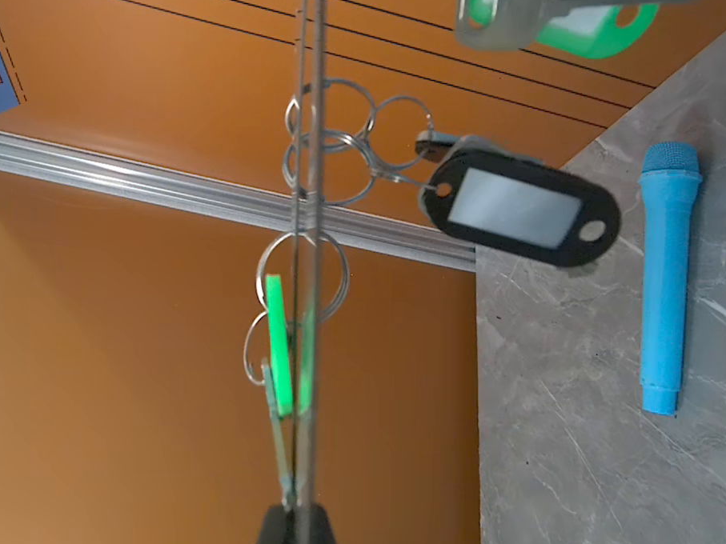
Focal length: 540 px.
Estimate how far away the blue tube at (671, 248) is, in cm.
45.9
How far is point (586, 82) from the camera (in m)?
0.60
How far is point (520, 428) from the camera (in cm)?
70.5
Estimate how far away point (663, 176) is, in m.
0.49
